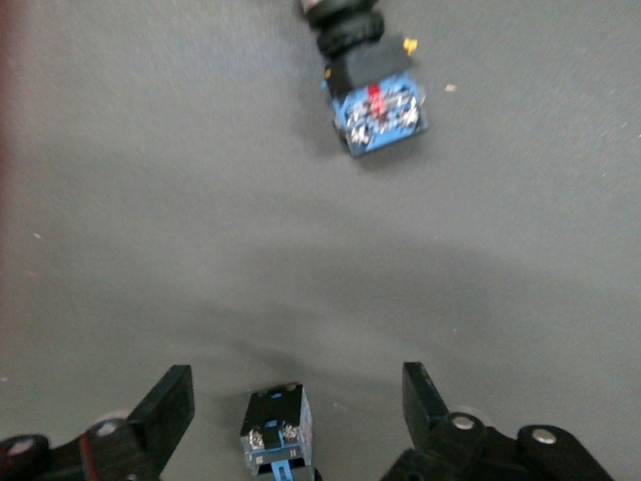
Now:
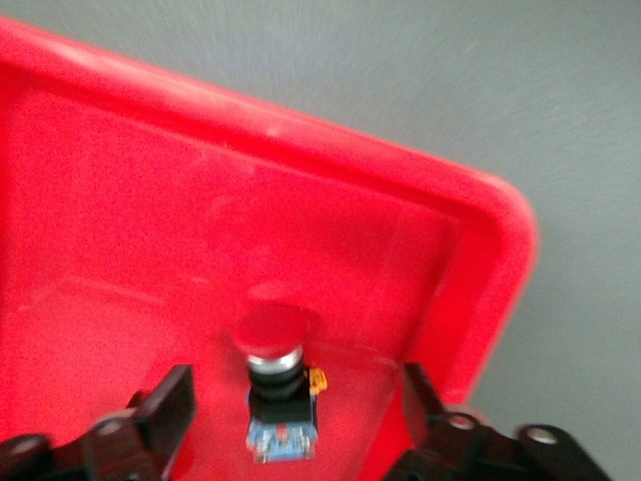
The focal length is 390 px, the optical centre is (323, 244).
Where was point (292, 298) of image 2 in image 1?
out of view
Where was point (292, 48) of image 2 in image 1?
out of view
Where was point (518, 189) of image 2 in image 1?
out of view
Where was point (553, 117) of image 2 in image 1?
out of view
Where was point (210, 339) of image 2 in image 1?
out of view
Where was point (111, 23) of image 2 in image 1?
out of view
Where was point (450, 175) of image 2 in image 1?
out of view
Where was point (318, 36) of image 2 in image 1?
out of view
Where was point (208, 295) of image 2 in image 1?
out of view
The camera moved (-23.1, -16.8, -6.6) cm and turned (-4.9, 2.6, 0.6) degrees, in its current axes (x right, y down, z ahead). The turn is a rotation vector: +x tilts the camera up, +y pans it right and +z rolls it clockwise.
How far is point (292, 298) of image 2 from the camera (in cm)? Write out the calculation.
In image 1: out of view, so can't triangulate
Depth by eye ≈ 20.4 cm
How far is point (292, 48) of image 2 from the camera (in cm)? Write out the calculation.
In image 1: out of view, so can't triangulate
Depth by eye ≈ 16.7 cm
